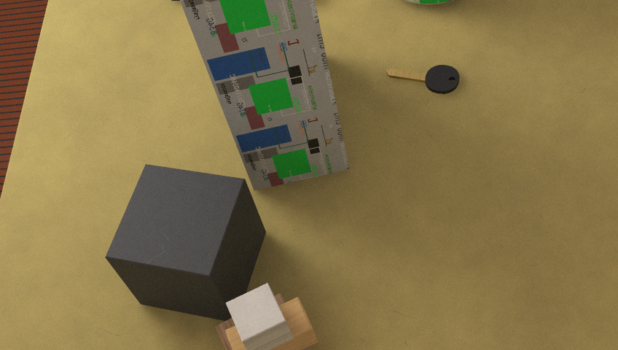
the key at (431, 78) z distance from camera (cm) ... 54.6
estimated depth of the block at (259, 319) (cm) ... 40.1
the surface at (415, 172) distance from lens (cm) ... 51.2
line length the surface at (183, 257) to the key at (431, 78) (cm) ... 21.0
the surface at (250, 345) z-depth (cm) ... 40.3
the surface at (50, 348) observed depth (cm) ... 48.5
